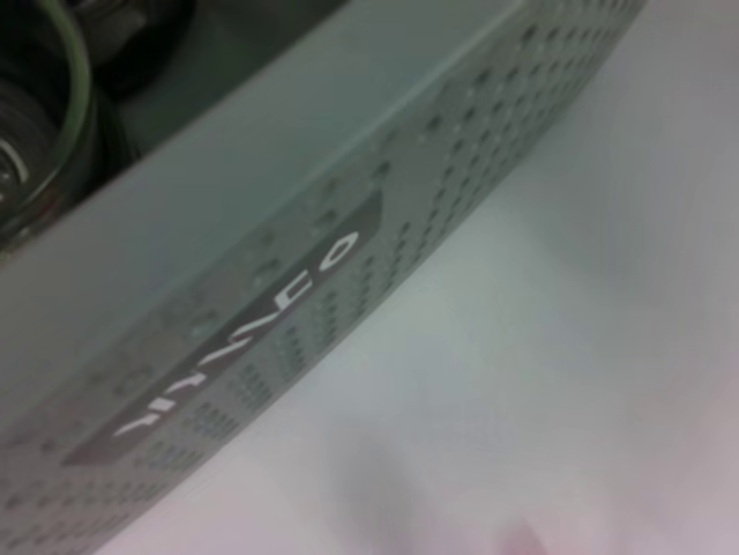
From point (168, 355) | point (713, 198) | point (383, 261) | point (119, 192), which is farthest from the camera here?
point (713, 198)

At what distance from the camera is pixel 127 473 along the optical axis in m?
0.127

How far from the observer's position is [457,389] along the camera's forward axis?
0.207 meters

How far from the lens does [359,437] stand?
20.3cm

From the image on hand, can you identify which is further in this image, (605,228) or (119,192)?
(605,228)

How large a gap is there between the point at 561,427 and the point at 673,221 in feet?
0.247

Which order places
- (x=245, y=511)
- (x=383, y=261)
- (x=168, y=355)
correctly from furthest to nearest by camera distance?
1. (x=245, y=511)
2. (x=383, y=261)
3. (x=168, y=355)

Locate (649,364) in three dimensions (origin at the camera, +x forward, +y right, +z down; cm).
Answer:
(21.1, 8.6, 2.5)

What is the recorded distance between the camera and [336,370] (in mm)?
207

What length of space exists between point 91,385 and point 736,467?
0.633 ft

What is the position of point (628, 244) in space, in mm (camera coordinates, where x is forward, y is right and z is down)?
(221, 83, -12)

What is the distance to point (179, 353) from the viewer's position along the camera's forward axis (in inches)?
3.56

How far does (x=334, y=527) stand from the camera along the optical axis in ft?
0.645

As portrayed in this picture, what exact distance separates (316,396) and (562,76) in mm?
109

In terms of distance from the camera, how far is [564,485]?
0.202m

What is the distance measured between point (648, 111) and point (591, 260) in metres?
0.056

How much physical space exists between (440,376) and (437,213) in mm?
69

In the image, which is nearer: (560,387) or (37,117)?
(37,117)

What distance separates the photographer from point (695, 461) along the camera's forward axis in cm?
20.5

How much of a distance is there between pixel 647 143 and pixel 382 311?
10.3 centimetres

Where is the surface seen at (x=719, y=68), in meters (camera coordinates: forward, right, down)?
(0.238, 0.120, -0.072)

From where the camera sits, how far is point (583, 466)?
0.203m

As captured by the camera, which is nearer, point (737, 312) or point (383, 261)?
point (383, 261)
